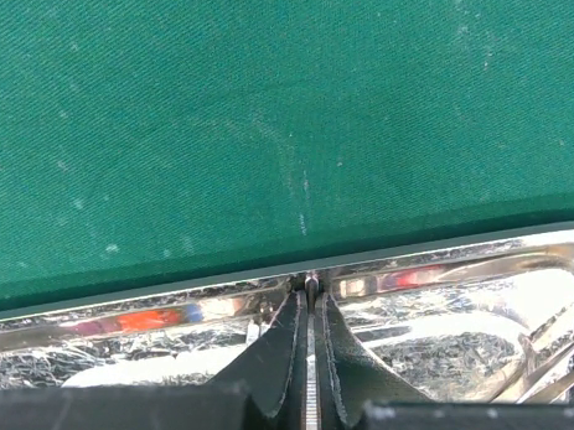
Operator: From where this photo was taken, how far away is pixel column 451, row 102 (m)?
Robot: 0.117 m
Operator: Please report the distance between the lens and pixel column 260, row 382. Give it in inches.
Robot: 3.1 in
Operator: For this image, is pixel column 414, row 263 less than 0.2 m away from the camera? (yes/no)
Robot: yes
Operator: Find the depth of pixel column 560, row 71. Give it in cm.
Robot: 11.2 cm
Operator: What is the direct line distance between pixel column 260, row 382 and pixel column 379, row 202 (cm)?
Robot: 6.6 cm
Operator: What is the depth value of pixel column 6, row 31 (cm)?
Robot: 11.3 cm
